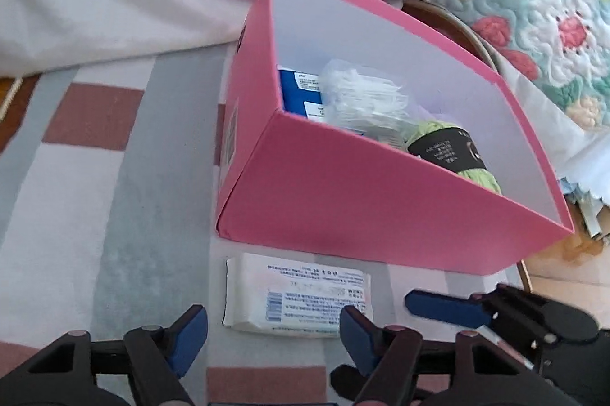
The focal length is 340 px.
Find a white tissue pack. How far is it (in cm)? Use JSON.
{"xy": [271, 296], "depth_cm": 17.8}
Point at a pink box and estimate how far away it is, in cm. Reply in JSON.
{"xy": [302, 184], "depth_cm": 15.4}
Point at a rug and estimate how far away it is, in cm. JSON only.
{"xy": [81, 219], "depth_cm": 17.7}
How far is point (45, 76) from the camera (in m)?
0.21
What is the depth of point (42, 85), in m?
0.21
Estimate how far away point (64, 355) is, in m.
0.08
